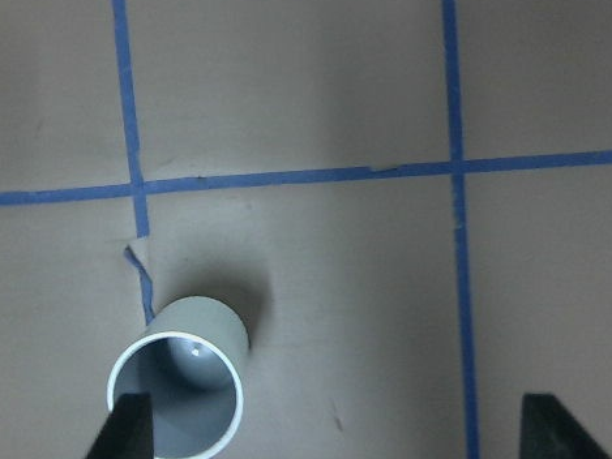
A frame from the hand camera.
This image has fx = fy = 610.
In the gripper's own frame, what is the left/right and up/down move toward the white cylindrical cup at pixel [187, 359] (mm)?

Left 90 millimeters and down 104 millimeters

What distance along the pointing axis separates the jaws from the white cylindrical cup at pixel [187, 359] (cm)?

29.1 centimeters

